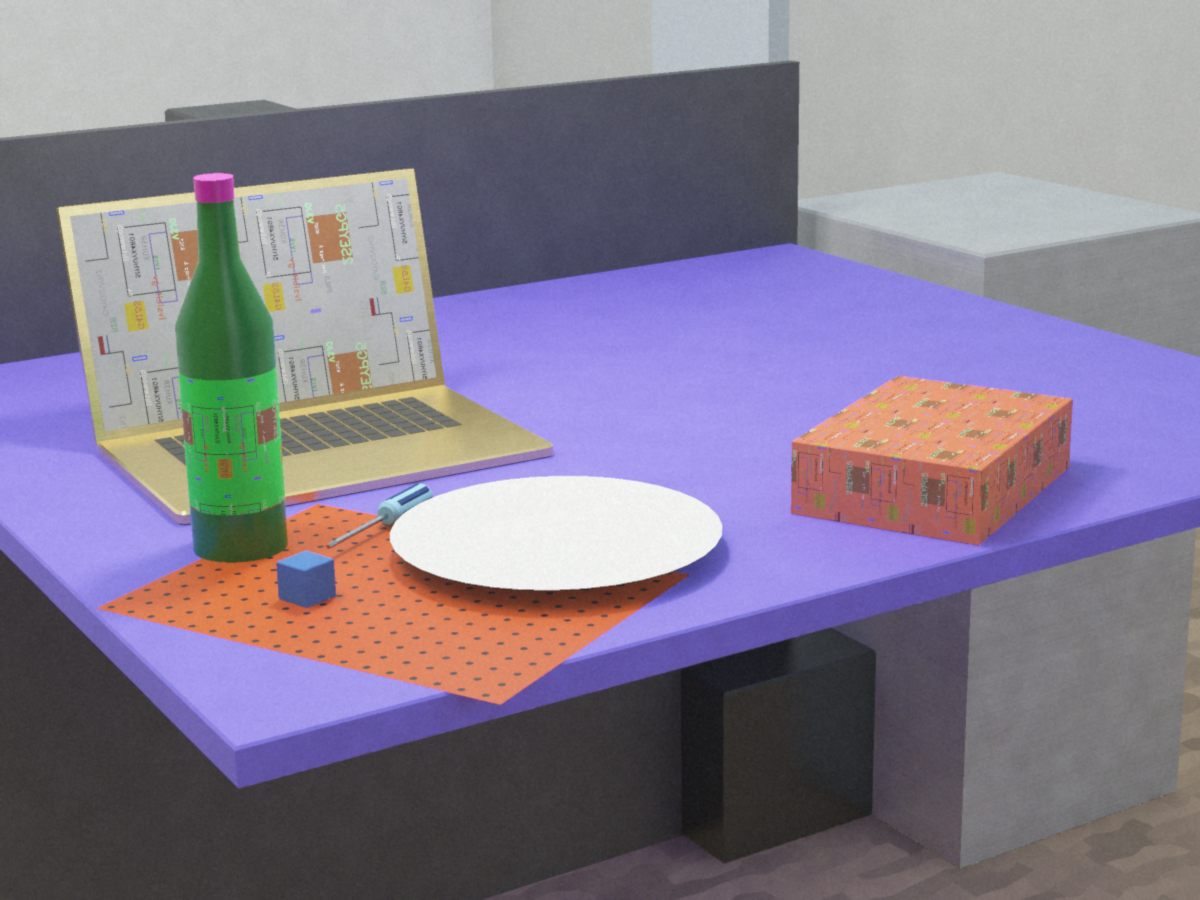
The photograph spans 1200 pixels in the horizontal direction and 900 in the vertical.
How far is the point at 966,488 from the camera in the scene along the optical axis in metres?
1.62

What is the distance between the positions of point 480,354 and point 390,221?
23.8 centimetres

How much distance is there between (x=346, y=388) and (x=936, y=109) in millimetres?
2622

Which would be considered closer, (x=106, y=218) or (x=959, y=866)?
(x=106, y=218)

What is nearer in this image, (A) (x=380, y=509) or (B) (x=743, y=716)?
(A) (x=380, y=509)

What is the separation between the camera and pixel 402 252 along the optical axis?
204.0 cm

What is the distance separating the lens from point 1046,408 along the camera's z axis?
5.797ft

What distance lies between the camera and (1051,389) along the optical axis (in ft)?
6.74

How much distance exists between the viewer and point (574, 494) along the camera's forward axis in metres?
1.73

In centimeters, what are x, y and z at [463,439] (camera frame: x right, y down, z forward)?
(-12.6, -1.0, 188.6)

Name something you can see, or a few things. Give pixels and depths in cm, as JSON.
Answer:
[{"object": "block", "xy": [306, 579], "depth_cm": 152.2}, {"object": "laptop", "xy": [327, 338], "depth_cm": 200.3}]

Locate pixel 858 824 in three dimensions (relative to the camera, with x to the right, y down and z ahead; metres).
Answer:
(0.370, 0.536, 2.929)

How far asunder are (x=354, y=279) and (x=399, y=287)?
0.158 feet

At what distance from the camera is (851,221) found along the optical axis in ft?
9.04

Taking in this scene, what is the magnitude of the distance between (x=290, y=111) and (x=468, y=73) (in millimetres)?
2775

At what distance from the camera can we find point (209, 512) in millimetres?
1614

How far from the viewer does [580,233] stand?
2.56 metres

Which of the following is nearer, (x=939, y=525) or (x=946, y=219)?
(x=939, y=525)
